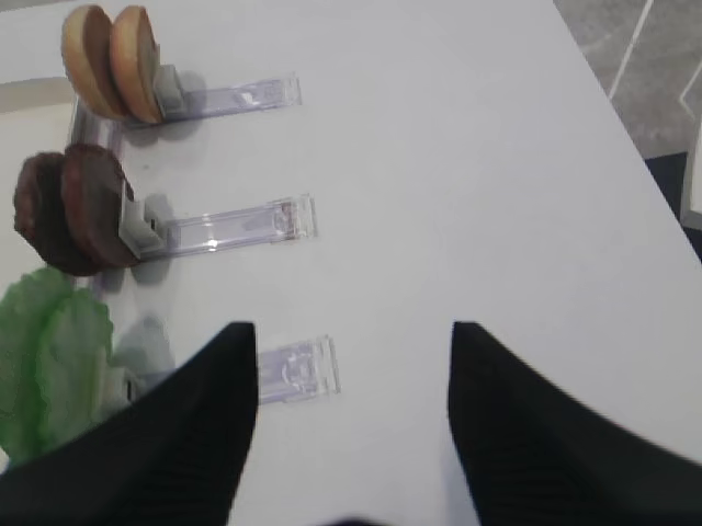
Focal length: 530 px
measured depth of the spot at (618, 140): 45 centimetres
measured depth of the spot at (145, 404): 8 centimetres
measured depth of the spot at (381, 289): 39 centimetres
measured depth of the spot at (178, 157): 47 centimetres
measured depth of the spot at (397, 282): 39 centimetres
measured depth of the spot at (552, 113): 47 centimetres
